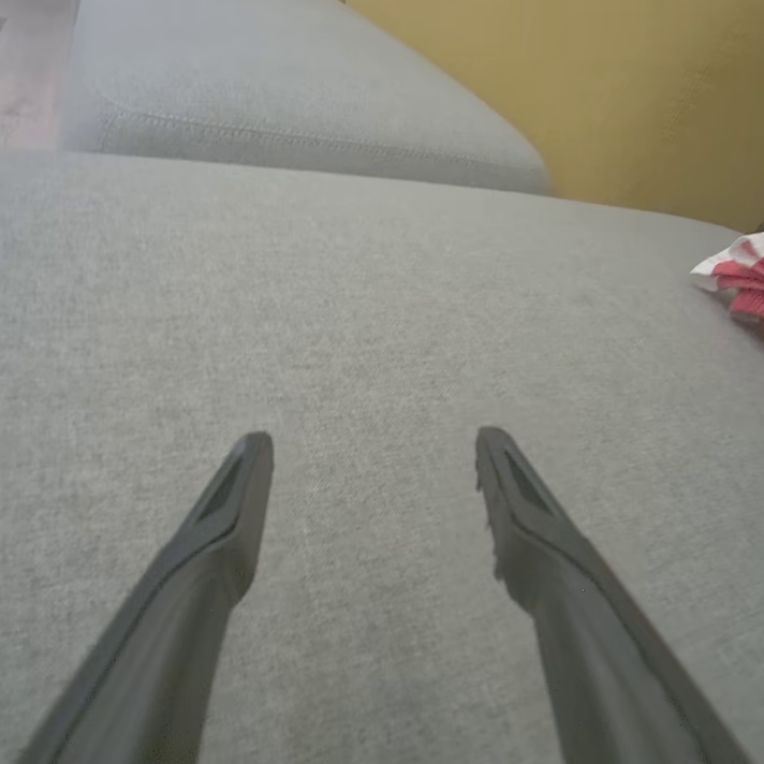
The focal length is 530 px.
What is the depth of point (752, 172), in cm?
65.3
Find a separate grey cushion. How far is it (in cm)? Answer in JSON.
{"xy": [254, 78], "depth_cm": 52.4}
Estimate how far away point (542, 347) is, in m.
0.226
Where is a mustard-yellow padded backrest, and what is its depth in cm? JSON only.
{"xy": [674, 91], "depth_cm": 57.1}
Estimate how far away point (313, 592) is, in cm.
12.7
